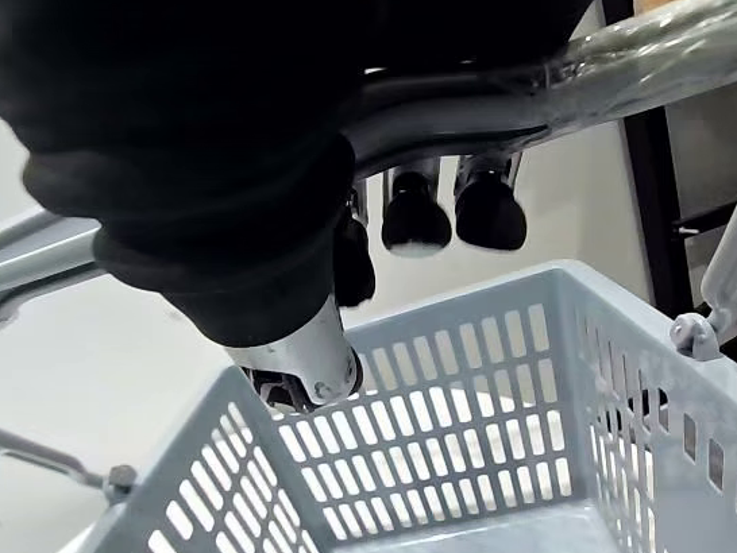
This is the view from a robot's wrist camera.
Which is farther away in this picture, the spot at (7, 231) or the handle near (572, 89)? -> The farther one is the spot at (7, 231).
distance the spot at (22, 234) and the handle near (572, 89) -> About 0.168 m.
I want to know how far the spot at (432, 107) is from the camera. -> That's 0.107 m.
I'd like the distance from the camera to the spot at (625, 536). -> About 0.257 m.
Could you estimate how far the spot at (197, 310) is from the camera? -> About 0.085 m.
